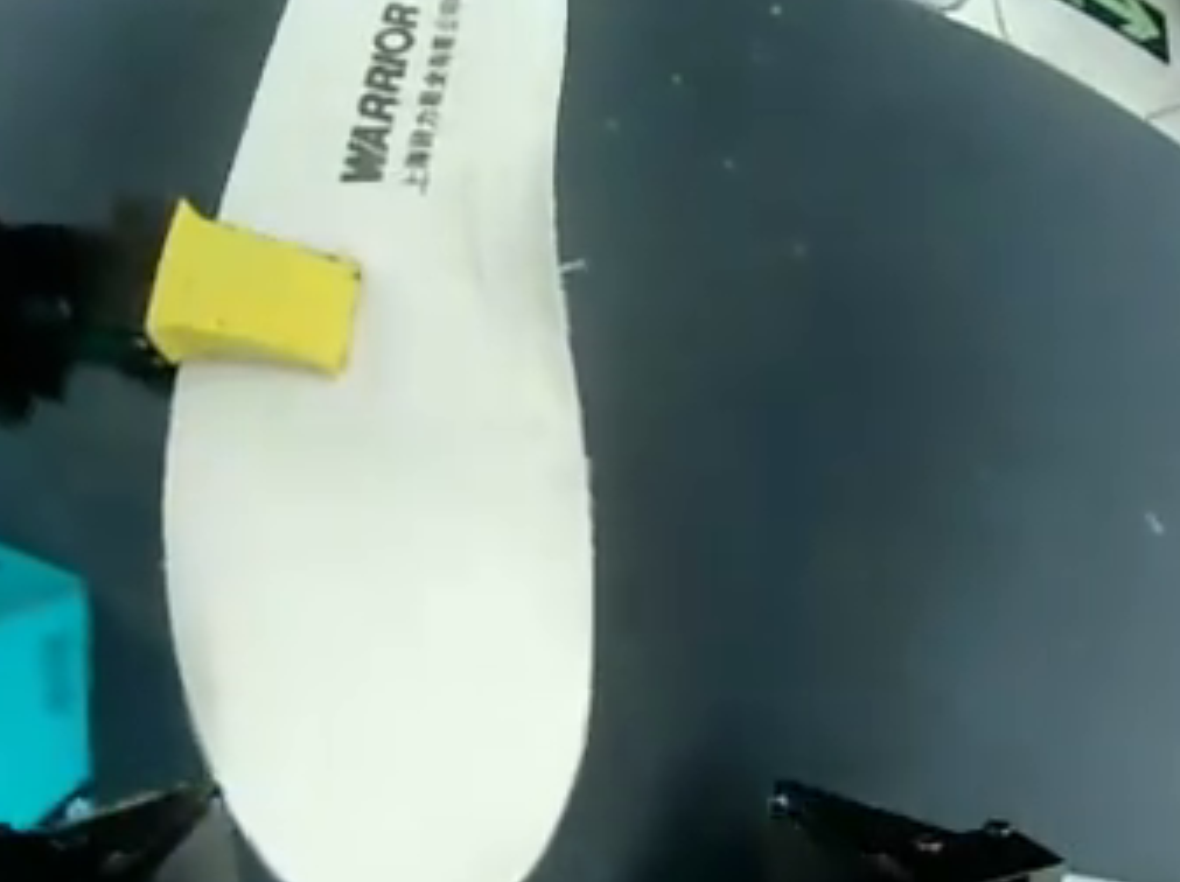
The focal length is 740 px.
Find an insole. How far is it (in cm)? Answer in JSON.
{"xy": [376, 523], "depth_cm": 13.9}
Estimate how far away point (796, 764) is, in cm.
30.8
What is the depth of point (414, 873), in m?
0.14
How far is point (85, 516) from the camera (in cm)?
35.8
